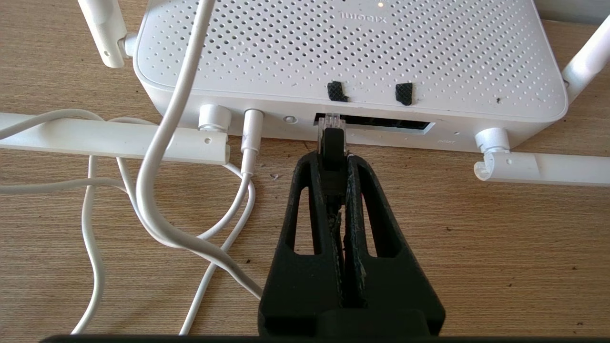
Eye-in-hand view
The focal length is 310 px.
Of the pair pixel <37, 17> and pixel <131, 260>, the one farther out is pixel <37, 17>.
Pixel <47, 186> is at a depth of 124 millimetres.
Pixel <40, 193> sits 137 millimetres from the camera.
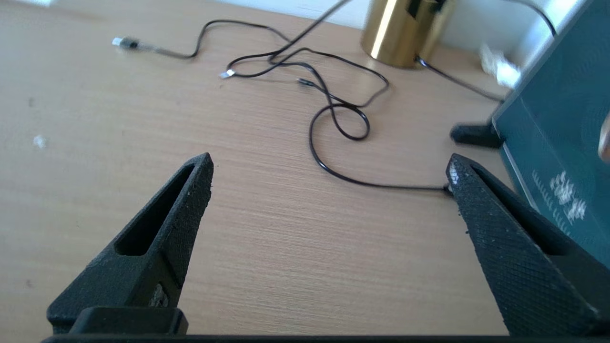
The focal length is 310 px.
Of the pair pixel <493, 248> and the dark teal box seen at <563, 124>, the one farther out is the dark teal box seen at <563, 124>.
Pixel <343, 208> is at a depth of 300 millimetres.
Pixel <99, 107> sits 332 millimetres from the camera.
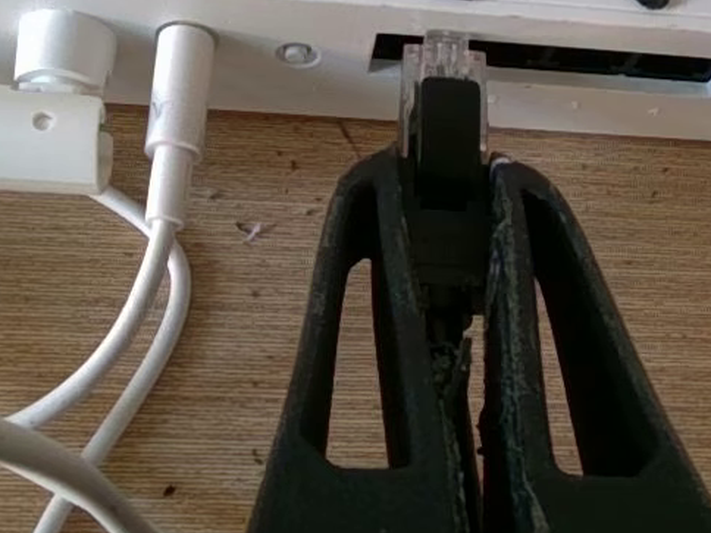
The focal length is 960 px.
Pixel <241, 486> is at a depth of 139 millimetres.
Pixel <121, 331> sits 130 millimetres from the camera.
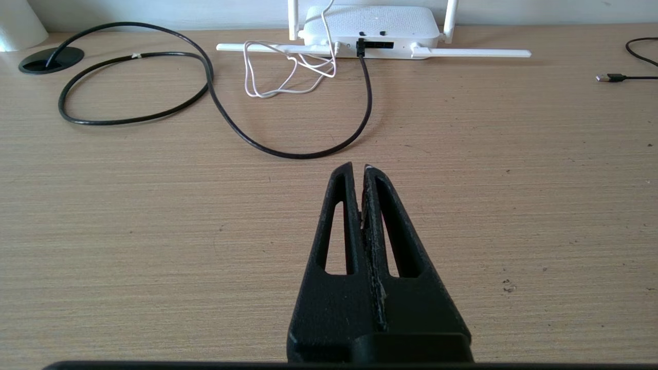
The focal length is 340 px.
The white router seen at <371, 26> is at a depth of 501 millimetres.
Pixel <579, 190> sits 332 millimetres from the camera.
